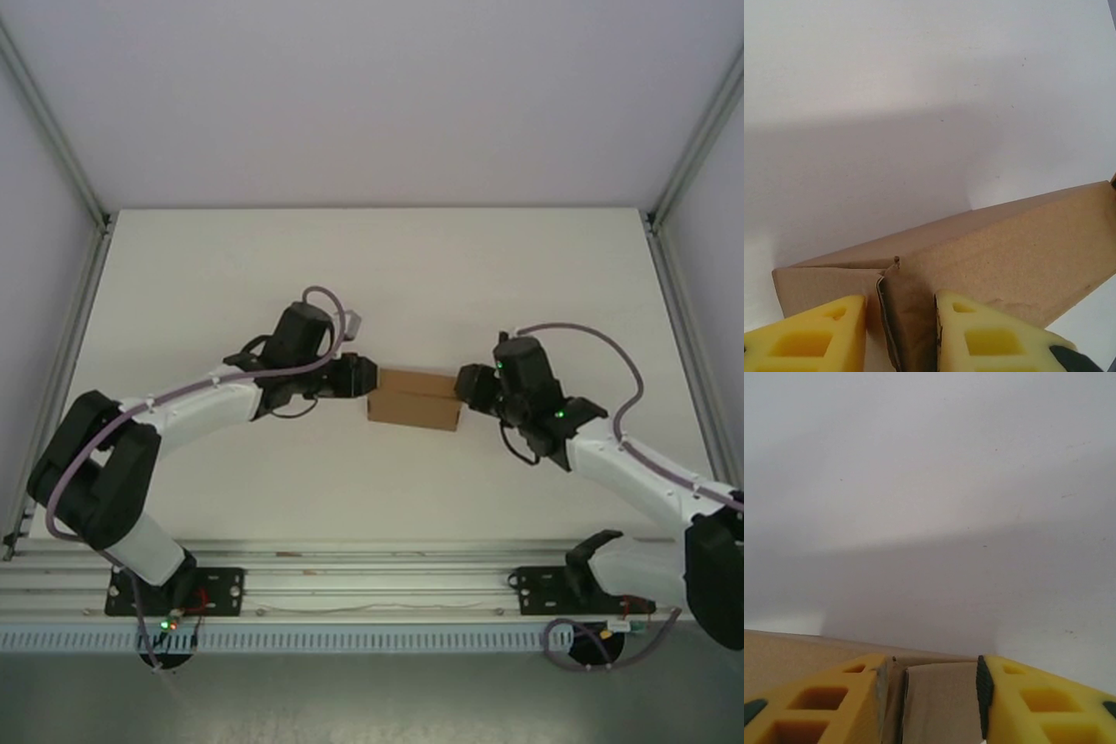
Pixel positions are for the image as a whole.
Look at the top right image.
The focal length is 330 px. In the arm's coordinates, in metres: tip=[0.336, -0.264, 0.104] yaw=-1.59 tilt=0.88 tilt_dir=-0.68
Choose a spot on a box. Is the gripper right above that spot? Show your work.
Box: pixel (1022, 247)
Going straight down, the gripper lands at: (900, 310)
Gap right in the picture ~ 0.057 m
Gap up in the picture ~ 0.018 m
Picture right, in the arm's axes = (cos(yaw), sin(yaw)) = (cos(-1.59), sin(-1.59)) = (-0.019, -1.000)
Picture up, in the arm's axes = (-sin(yaw), cos(yaw)) = (1.000, -0.019)
Move = gap right * picture right + gap up * picture up = 0.057 * (-0.019, -1.000) + 0.018 * (1.000, -0.019) = (0.017, -0.057) m
New position = tip + move = (0.336, -0.264) + (0.017, -0.057) = (0.353, -0.321) m
Distance to move = sqrt(0.017**2 + (-0.057)**2) = 0.059 m
Lined up (within 0.02 m)? 0.059 >= 0.02, so no
